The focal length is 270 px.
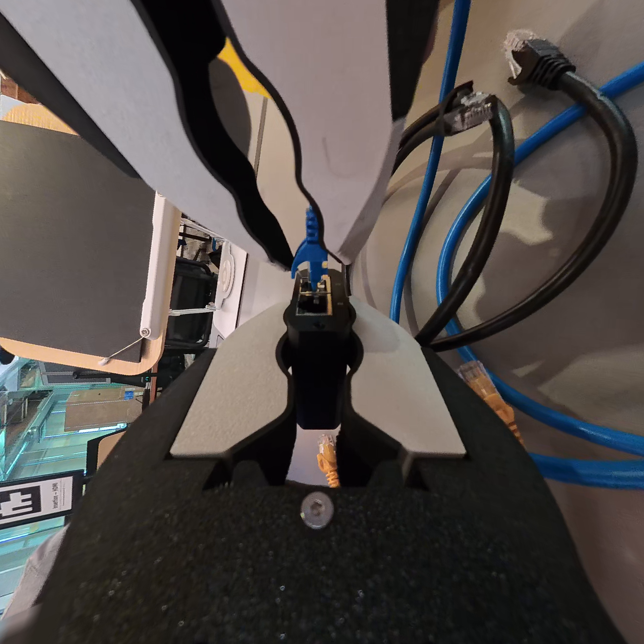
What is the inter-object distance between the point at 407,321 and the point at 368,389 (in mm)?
111

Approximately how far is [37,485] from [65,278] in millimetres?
742

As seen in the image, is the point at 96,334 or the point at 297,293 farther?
the point at 96,334

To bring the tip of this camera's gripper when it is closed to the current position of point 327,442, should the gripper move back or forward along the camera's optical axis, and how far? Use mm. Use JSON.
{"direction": "forward", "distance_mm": 83}

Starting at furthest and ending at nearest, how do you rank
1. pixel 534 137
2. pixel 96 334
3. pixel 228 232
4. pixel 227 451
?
pixel 96 334
pixel 534 137
pixel 228 232
pixel 227 451

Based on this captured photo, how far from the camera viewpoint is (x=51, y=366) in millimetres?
1458

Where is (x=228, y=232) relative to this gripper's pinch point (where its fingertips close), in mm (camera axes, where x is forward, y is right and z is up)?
(-55, -29, 19)

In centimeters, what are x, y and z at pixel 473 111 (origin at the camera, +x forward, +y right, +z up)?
(10.7, 6.0, 8.3)

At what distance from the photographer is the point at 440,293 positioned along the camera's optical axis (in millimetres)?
152

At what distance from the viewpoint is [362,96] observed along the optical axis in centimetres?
5.3

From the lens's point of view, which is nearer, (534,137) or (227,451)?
(227,451)

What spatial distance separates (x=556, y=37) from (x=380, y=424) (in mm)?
189

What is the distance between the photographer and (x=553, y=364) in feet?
0.38

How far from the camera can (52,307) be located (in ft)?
1.25

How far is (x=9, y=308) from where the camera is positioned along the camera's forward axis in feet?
1.26

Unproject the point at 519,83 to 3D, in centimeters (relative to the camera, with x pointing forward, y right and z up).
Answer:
(12.9, 9.5, 11.4)

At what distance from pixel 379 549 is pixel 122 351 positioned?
0.45 meters

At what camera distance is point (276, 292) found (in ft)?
1.15

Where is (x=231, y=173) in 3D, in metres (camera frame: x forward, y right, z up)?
(0.075, -0.025, 0.041)

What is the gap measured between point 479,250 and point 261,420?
0.286 ft

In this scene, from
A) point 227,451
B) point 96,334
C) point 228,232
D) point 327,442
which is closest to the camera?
point 227,451

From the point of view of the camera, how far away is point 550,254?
4.68 inches

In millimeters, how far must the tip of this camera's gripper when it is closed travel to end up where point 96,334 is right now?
399

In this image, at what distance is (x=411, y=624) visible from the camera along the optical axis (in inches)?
1.47

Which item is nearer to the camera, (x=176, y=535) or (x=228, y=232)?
(x=176, y=535)

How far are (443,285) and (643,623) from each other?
5.57 inches

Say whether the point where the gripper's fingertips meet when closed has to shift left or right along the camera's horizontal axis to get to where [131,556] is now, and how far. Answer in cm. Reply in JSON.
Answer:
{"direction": "left", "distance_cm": 2.9}
